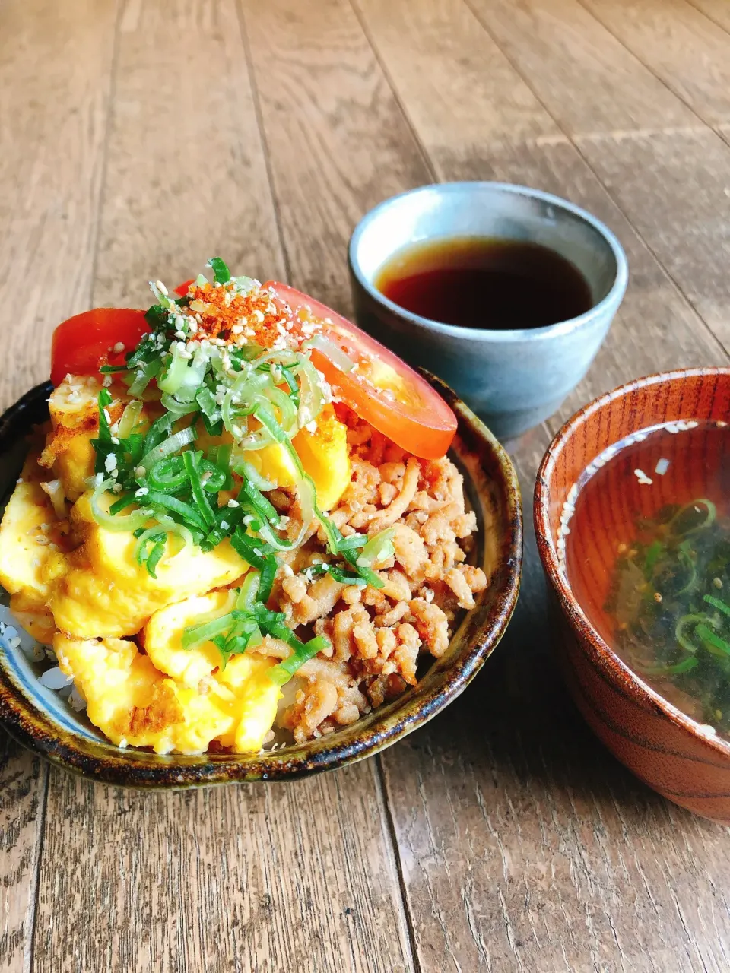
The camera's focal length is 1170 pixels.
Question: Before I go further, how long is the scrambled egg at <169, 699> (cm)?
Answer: 4.9cm

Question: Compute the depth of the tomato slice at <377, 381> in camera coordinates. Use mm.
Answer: 292mm

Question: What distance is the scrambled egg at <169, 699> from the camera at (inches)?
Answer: 10.4in

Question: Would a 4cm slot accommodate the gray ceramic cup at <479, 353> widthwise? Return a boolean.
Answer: false

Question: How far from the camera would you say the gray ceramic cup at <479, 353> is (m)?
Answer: 0.322m

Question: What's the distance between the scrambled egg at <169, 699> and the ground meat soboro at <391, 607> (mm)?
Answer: 57mm

